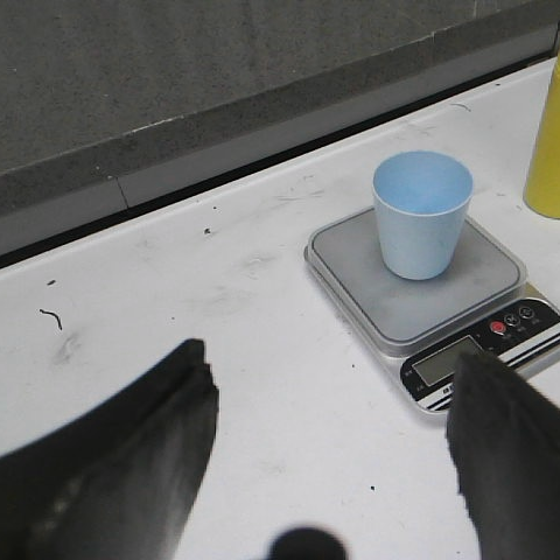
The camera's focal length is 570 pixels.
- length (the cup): 10.1 cm
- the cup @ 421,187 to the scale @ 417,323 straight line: 11.0 cm
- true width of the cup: 6.4 cm
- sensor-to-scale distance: 43.4 cm
